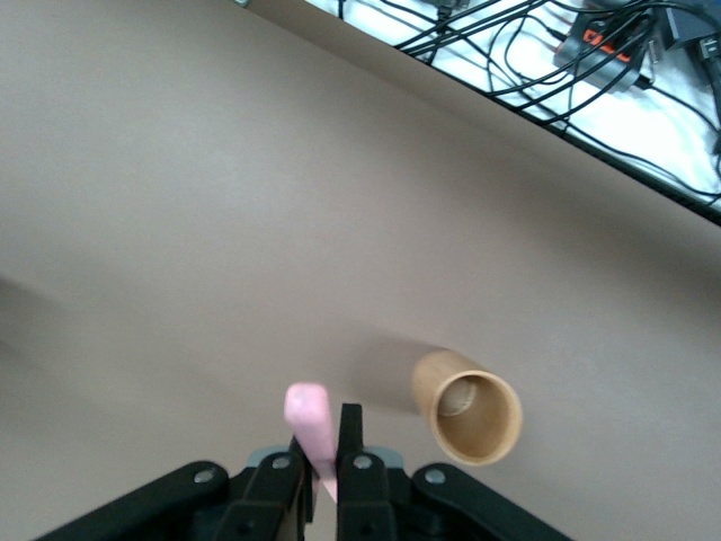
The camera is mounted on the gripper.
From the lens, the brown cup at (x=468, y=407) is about 46.6 cm away.
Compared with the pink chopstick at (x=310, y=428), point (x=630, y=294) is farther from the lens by 39.7 cm.
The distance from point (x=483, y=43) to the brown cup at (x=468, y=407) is 41.6 cm.
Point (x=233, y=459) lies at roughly 49.6 cm from the camera.
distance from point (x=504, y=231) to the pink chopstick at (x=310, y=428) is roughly 44.3 cm
